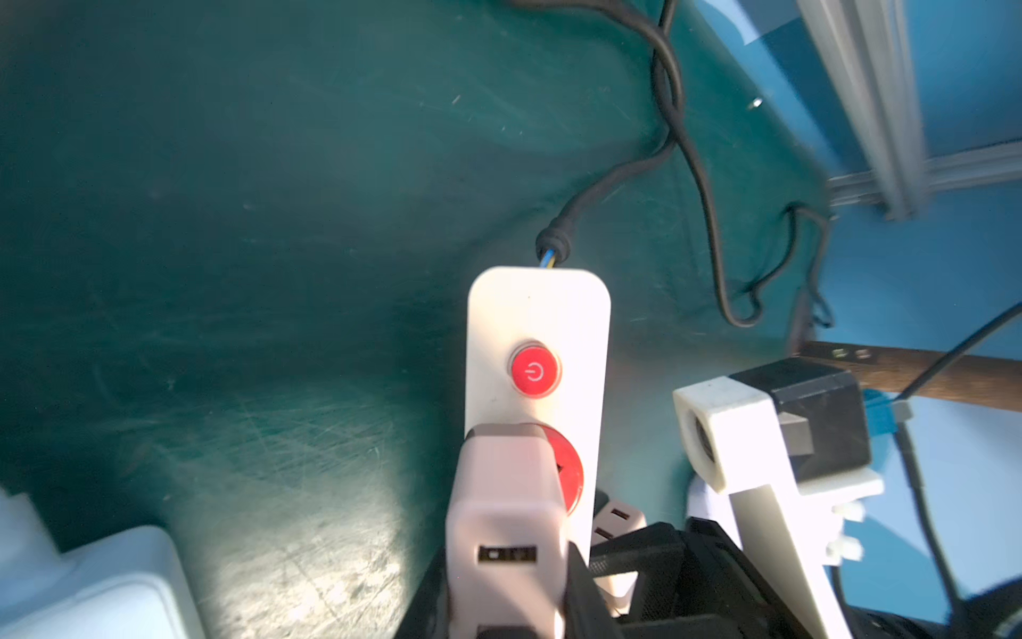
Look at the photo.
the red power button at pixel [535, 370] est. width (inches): 0.5
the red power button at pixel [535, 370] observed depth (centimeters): 10.1
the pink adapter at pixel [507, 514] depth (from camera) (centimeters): 6.6
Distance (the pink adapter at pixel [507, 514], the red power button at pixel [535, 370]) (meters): 0.042
